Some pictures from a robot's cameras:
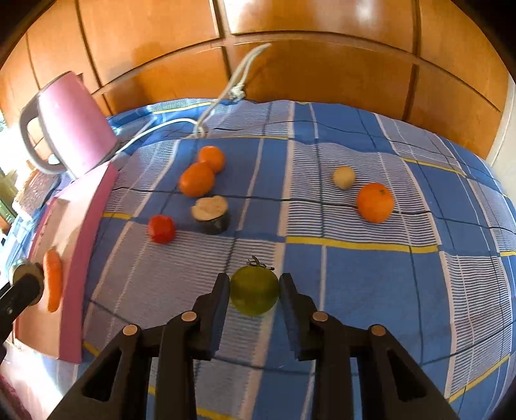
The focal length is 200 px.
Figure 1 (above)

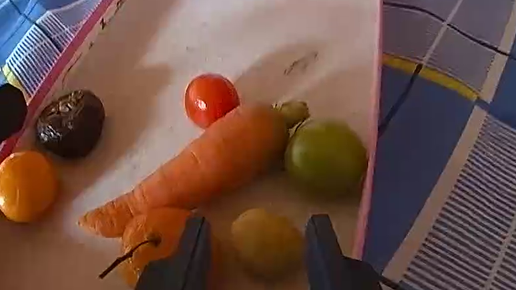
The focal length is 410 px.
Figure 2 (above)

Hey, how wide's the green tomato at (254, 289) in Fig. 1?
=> 1.4in wide.
